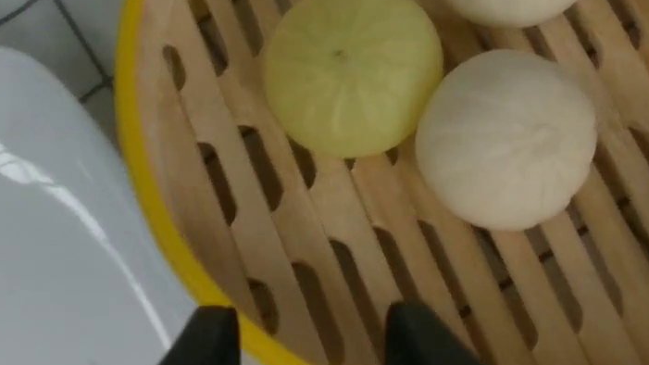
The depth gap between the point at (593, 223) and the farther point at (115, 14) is 71 millimetres.
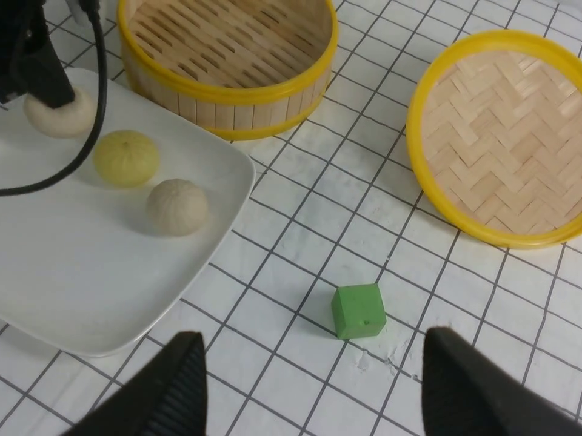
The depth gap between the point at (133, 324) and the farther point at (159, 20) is 162 millimetres.
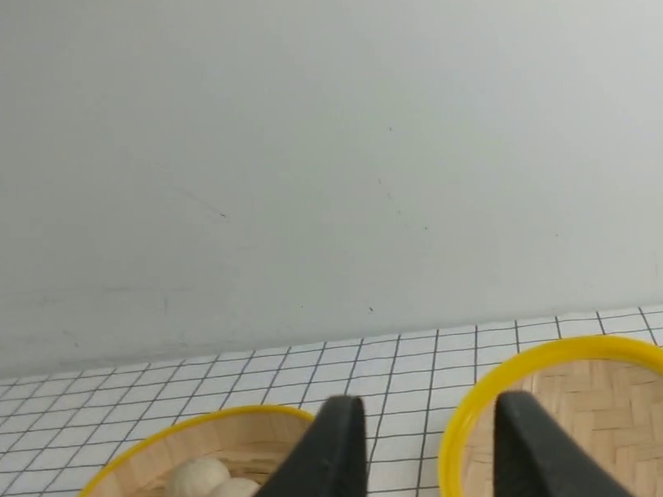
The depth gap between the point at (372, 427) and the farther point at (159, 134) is 137 millimetres.
